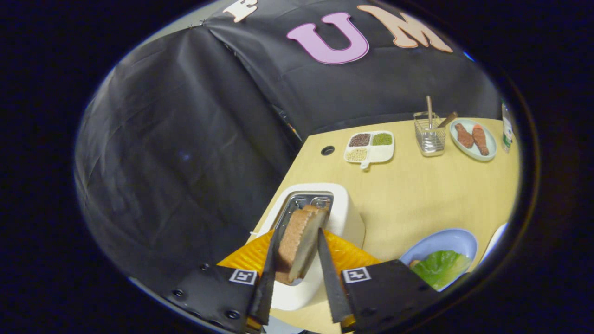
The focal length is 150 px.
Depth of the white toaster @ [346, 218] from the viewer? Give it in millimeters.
Roughly 161 millimeters from the viewpoint.
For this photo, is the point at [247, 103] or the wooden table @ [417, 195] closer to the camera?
The wooden table @ [417, 195], I think.
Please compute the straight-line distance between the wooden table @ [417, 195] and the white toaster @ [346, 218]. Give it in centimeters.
Estimated: 24.2 centimeters.
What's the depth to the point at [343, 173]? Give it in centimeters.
44.8 centimeters from the camera.
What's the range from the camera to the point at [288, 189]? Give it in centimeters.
It's 23.8 centimeters away.
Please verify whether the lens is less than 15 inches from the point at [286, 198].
yes
